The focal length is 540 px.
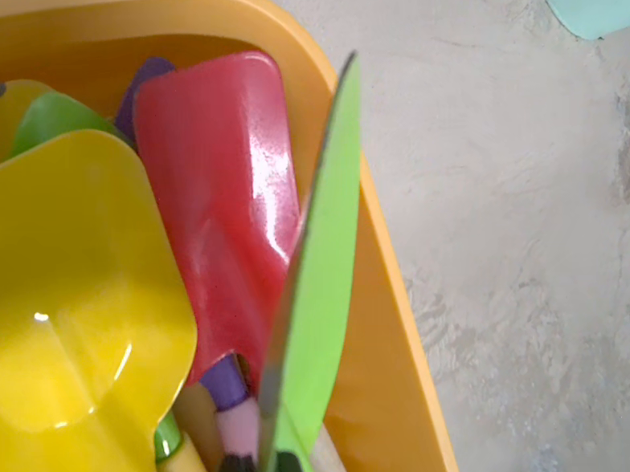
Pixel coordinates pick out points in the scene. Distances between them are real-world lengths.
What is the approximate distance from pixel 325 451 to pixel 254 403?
28 millimetres

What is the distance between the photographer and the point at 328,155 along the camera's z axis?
0.096 meters

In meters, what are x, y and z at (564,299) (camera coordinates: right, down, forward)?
(0.154, 0.035, 0.364)

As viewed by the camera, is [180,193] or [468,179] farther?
[468,179]

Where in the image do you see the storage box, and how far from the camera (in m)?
[16,14], 0.121 m

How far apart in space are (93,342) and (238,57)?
0.091 metres

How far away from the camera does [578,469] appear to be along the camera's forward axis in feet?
1.170

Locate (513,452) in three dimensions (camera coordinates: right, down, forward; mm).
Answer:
(106, 109, 321)

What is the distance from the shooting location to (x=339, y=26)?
26.7 centimetres

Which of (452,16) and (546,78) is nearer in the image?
(452,16)

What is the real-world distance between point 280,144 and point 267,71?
0.076 feet

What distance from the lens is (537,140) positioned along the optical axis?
0.361 metres

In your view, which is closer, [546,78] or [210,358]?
[210,358]

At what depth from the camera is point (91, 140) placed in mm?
135

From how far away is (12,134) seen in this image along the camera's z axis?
0.142 meters

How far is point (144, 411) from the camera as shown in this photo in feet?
0.500

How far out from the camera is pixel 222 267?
0.591 feet

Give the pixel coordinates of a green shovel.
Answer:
(321, 250)

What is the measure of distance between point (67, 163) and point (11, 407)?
0.056m
